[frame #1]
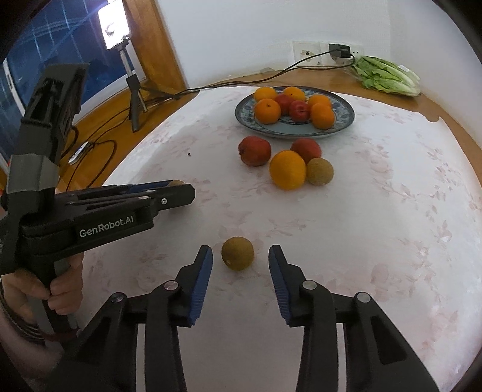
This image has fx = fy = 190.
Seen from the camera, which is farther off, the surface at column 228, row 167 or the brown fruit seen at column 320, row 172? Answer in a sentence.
In terms of distance to the camera, between the surface at column 228, row 167 and the brown fruit seen at column 320, row 172 the larger belongs to the surface at column 228, row 167.
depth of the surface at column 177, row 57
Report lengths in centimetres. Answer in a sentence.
Measured from the camera, the surface at column 177, row 57 is 36.8 centimetres away.
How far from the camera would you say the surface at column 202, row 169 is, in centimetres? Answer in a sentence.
The estimated depth of the surface at column 202, row 169 from the camera is 21.1 centimetres.
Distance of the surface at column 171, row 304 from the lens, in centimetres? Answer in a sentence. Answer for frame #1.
The surface at column 171, row 304 appears at a camera distance of 6.6 centimetres.
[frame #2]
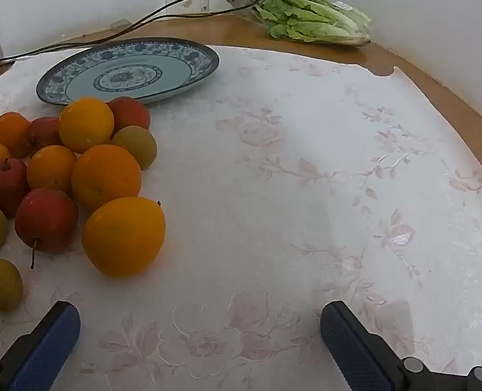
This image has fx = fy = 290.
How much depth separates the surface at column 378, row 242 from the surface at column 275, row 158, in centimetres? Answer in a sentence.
Along the optical axis, the surface at column 275, row 158 is offset behind the surface at column 378, row 242 by 3.9 centimetres.
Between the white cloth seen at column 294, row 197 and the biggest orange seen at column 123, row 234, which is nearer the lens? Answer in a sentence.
Out of the biggest orange seen at column 123, row 234 and the white cloth seen at column 294, row 197, closest to the camera is the biggest orange.
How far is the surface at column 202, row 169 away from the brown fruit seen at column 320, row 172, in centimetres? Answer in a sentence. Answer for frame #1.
The brown fruit seen at column 320, row 172 lies at a distance from the surface at column 202, row 169 of about 12.9 centimetres.
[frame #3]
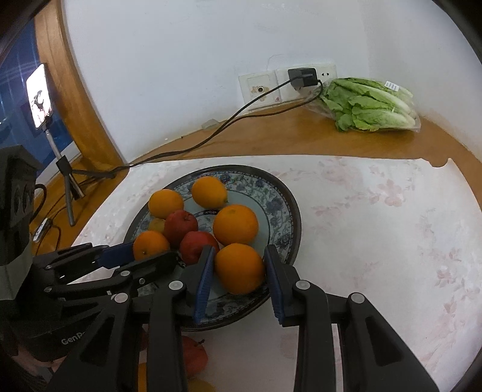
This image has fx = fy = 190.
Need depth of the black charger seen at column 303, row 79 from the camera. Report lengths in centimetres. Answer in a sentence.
Relative to the camera, the black charger seen at column 303, row 79 sits at a depth of 30.6 centimetres.
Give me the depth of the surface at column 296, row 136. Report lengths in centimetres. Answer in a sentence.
In camera coordinates, the surface at column 296, row 136 has a depth of 27.6 centimetres.
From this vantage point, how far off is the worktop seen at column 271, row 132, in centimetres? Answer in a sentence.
The distance between the lens and the worktop seen at column 271, row 132 is 30.1 centimetres.
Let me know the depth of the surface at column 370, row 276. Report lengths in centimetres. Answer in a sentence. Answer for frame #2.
The surface at column 370, row 276 sits 13.0 centimetres from the camera.
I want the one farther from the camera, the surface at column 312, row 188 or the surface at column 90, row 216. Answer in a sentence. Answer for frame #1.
Of the surface at column 312, row 188 and the surface at column 90, row 216, the more remote from the camera is the surface at column 312, row 188.
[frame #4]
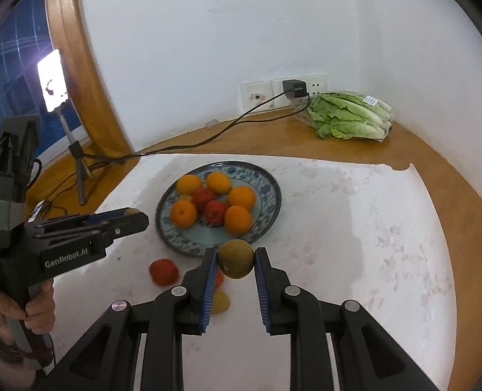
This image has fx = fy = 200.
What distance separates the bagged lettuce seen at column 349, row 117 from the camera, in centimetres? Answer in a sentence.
The z-distance from the camera to the bagged lettuce seen at column 349, row 117 is 35.1 centimetres.
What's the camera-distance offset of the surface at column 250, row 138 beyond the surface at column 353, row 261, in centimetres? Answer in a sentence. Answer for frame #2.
Behind the surface at column 353, row 261, at a greater camera distance, sits the surface at column 250, row 138, by 6.0 centimetres.
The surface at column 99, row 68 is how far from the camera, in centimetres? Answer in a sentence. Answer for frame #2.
The photo places the surface at column 99, row 68 at a depth of 26.3 centimetres.
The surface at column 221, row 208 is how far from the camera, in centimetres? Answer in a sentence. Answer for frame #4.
The distance between the camera and the surface at column 221, row 208 comes out to 23.7 centimetres.
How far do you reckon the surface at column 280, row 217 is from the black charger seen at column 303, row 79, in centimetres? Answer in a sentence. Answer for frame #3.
The segment joining the surface at column 280, row 217 and the black charger seen at column 303, row 79 has a length of 32.1 centimetres.
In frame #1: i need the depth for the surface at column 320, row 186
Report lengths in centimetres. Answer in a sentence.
The distance between the camera and the surface at column 320, row 186 comes out to 16.6 centimetres.
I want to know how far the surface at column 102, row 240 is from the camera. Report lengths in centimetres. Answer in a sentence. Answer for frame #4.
Measured from the camera, the surface at column 102, row 240 is 11.0 centimetres away.
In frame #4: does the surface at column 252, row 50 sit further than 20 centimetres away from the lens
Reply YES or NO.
YES
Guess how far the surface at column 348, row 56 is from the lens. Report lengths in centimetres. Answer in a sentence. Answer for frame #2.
The distance between the lens and the surface at column 348, row 56 is 40.5 centimetres.
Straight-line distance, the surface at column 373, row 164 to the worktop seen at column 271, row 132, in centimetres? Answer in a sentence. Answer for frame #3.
The vector from the surface at column 373, row 164 to the worktop seen at column 271, row 132 has a length of 17.7 centimetres.
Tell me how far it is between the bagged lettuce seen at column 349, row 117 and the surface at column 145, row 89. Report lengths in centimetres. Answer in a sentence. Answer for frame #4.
Taking depth into account, the bagged lettuce seen at column 349, row 117 and the surface at column 145, row 89 are 47.8 centimetres apart.
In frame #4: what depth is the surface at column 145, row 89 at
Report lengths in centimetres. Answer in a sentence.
As far as I can tell, the surface at column 145, row 89 is 39.7 centimetres from the camera.
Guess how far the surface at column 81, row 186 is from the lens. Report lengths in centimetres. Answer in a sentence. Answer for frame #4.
The depth at the surface at column 81, row 186 is 35.9 centimetres.
